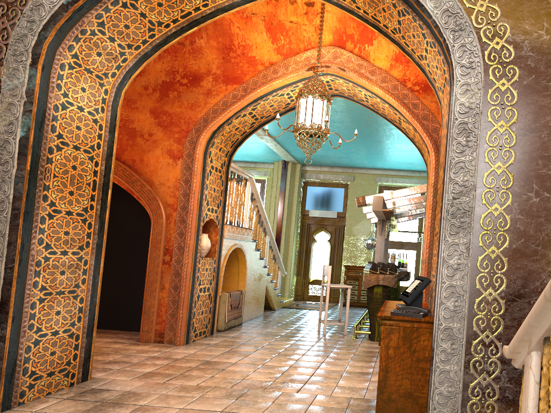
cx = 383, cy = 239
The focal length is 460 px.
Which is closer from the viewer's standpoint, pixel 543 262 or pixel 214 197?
pixel 543 262

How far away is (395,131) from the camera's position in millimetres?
10440

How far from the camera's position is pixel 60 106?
168 inches

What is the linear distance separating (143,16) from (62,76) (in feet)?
3.16

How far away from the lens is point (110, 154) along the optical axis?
5000mm

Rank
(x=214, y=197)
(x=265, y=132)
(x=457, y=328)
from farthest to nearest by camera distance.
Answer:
(x=265, y=132)
(x=214, y=197)
(x=457, y=328)

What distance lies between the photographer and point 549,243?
3.70 metres

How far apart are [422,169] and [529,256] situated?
36.3ft

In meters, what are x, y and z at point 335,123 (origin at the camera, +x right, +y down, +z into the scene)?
(-1.16, -2.56, 10.15)

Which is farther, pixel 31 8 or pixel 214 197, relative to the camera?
pixel 214 197

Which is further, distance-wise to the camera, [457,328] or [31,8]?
[31,8]

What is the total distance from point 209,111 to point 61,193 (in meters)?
3.25

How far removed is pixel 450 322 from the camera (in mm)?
3594

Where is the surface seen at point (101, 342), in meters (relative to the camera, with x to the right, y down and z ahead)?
(-4.24, 1.55, 6.88)

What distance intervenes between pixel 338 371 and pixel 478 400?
273 cm

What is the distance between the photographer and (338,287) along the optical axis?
896cm

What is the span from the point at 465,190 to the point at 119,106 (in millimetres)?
4036

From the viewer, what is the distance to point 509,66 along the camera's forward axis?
149 inches

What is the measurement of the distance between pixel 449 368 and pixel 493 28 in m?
2.80

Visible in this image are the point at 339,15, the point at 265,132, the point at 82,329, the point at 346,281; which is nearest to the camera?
the point at 82,329

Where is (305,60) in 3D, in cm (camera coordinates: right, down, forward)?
(-127, -274, 701)

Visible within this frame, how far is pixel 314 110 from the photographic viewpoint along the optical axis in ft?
19.6

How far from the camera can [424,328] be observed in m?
3.80
